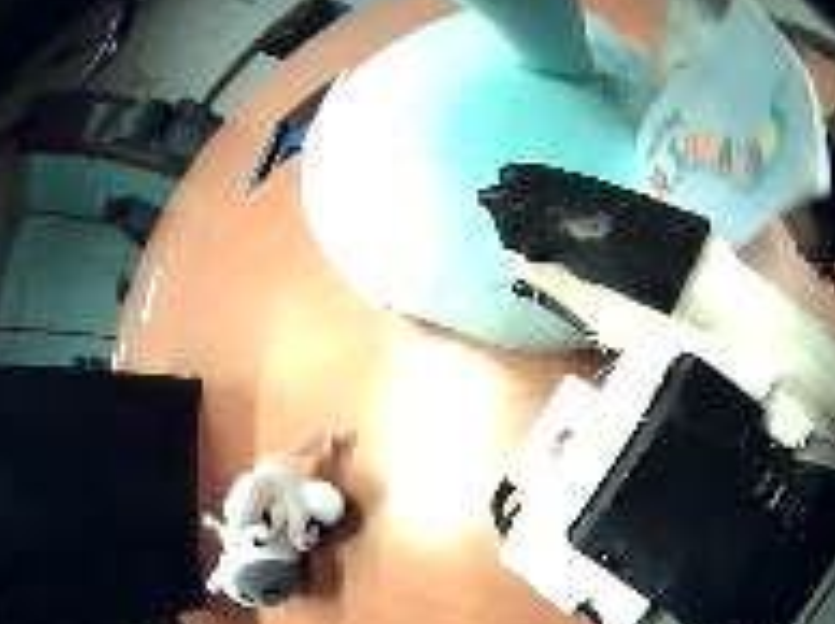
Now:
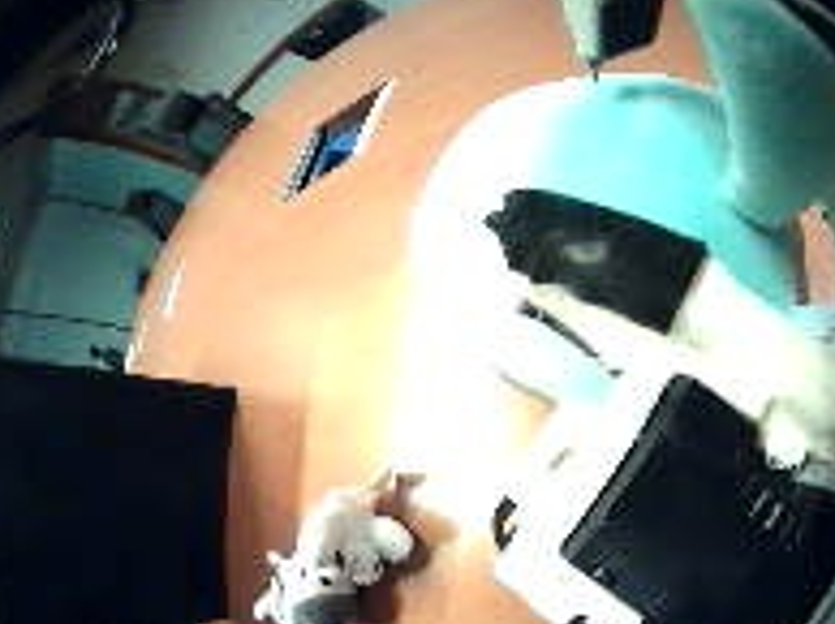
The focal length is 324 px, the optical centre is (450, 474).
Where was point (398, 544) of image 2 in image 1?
[329, 505]
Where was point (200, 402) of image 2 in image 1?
[168, 392]
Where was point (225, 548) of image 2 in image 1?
[195, 536]
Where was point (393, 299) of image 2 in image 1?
[331, 275]
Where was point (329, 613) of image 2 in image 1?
[270, 579]
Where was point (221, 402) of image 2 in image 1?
[188, 392]
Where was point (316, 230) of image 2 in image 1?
[271, 222]
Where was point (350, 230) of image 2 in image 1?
[298, 218]
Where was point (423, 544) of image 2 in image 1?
[357, 506]
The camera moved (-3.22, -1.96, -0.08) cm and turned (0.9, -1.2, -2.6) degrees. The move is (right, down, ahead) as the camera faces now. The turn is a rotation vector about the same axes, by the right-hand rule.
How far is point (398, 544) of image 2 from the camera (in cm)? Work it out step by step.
In image 1: (329, 505)
Lens distortion: small
Without the rotation = (329, 505) rotated by (-0.9, 1.2, 2.6) degrees = (335, 505)
Parallax in x = 335 - 398 = -63 px
Pixels from centre = 335 - 450 = -115 px
Depth = (focal length * move right - pixels from centre * move ahead) / parallax = (324 * (-3.22) - (-115) * (-0.08)) / (-63) = (-1043.28 - 9.2) / (-63) = -1052.48 / (-63) = 16.7 cm
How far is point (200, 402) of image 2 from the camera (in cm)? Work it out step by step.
In image 1: (168, 392)
Lens distortion: too large to triangulate
Depth by eye: about 27.3 cm
